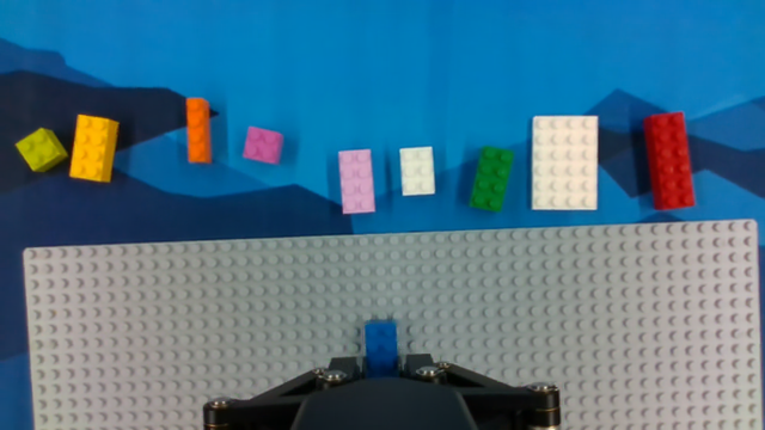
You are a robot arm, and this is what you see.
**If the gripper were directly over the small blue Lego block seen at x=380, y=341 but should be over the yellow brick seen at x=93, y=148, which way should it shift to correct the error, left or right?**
Left

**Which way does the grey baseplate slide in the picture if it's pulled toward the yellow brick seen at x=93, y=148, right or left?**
Left

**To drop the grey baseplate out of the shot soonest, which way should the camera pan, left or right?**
Left

